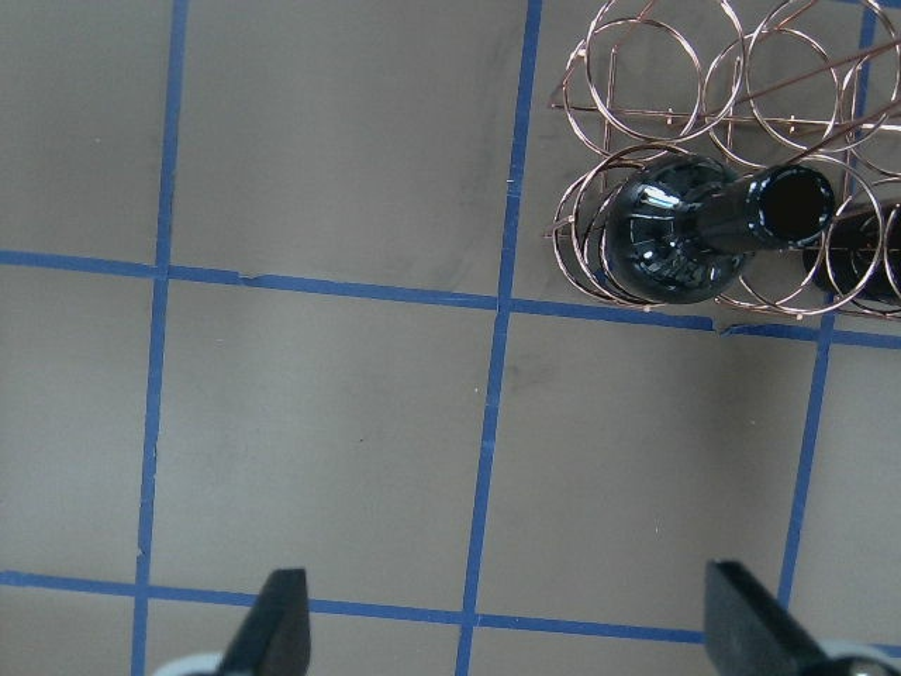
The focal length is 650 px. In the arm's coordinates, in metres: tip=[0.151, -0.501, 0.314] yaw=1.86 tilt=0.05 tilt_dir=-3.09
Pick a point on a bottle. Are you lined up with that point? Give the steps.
Bottle: at (686, 224)
Going straight down, the gripper lands at: (466, 399)
Gap right in the picture ≈ 0.089 m
Gap up in the picture ≈ 0.100 m
Picture right, in the arm's axes = (cos(yaw), sin(yaw)) = (cos(1.86), sin(1.86)) = (-0.285, 0.958)
Picture up, in the arm's axes = (-sin(yaw), cos(yaw)) = (-0.958, -0.285)
Move = gap right · picture right + gap up · picture up = 0.089 · (-0.285, 0.958) + 0.100 · (-0.958, -0.285) = (-0.121, 0.057) m
Goal = tip + move = (0.151, -0.501) + (-0.121, 0.057) = (0.030, -0.444) m
Length of the move = √((-0.121)² + 0.057²) = 0.134 m
Lined up (within 0.02 m)? 0.134 ≥ 0.02, so no
